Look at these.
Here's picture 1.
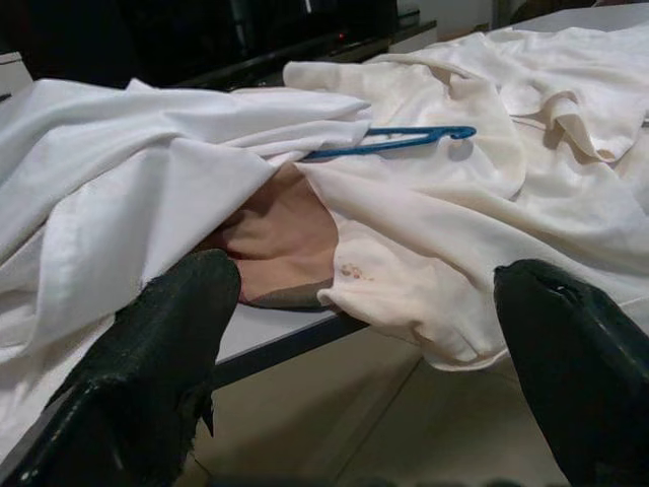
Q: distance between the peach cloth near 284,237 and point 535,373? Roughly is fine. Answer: They're about 17 cm apart.
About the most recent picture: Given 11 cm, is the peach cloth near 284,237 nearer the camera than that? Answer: nope
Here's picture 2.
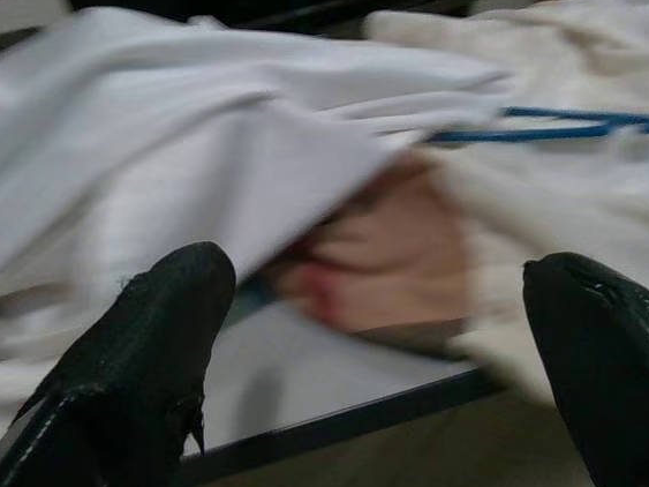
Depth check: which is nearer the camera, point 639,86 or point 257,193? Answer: Point 257,193 is the nearer one.
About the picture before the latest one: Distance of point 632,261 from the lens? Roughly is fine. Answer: 24 cm or so.
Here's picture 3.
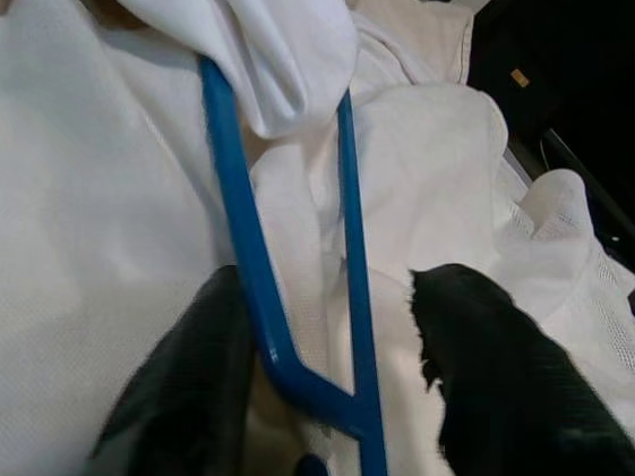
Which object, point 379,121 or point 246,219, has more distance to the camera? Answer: Point 379,121.
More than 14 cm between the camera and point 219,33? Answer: nope
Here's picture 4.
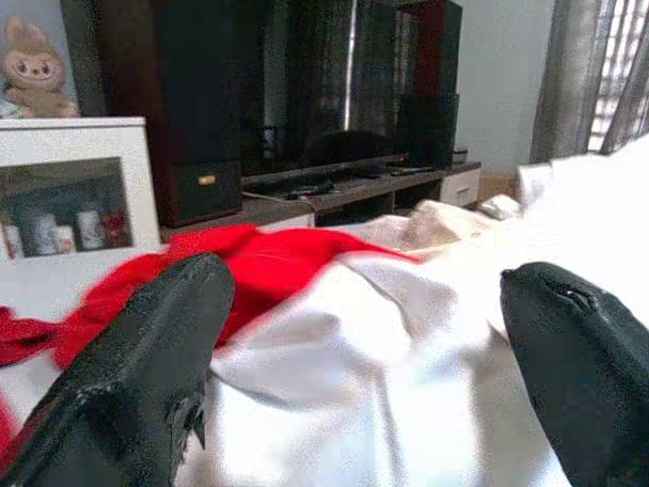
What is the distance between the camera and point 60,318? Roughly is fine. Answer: Roughly 41 cm from the viewpoint.
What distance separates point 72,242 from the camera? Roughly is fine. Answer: 97 cm.
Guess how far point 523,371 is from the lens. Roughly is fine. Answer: Approximately 9 cm.
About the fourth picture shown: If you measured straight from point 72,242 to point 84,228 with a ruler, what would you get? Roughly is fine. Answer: ~5 cm
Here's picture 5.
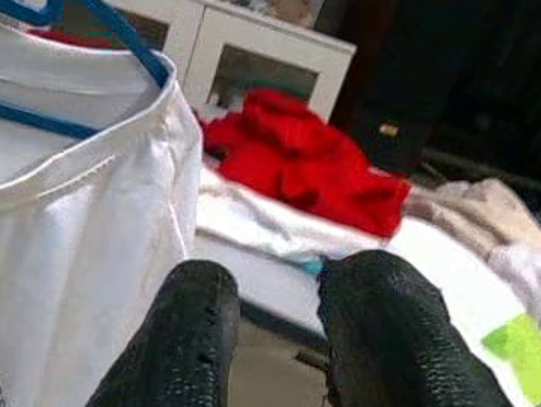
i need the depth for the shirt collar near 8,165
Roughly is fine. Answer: Close to 28 cm.
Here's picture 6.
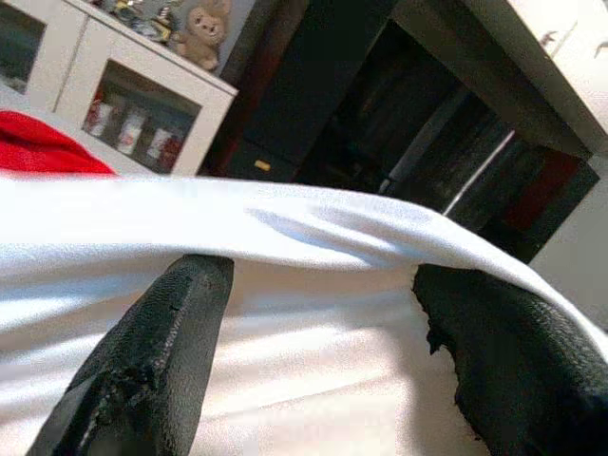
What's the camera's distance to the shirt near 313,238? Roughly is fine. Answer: That's 10 cm.
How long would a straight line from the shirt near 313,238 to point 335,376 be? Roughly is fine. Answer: roughly 4 cm
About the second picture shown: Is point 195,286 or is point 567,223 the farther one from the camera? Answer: The more distant is point 567,223.
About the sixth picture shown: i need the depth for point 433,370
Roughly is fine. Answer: 9 cm or so.
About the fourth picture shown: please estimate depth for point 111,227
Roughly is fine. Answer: Point 111,227 sits about 103 cm away.
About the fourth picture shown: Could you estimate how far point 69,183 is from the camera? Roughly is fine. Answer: Maybe 93 cm.
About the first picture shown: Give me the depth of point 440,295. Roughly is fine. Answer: I'd estimate 20 cm.
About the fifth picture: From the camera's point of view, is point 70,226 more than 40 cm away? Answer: nope
